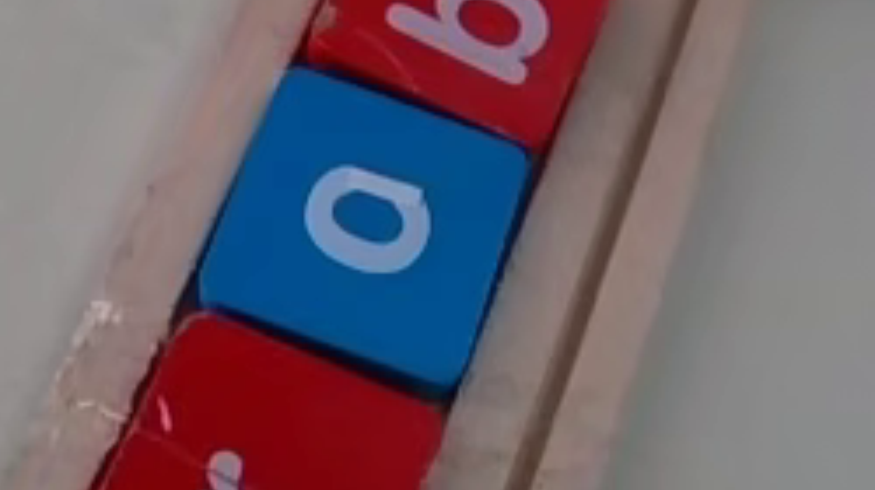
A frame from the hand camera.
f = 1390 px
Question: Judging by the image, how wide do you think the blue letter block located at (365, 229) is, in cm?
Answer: ~3.0 cm

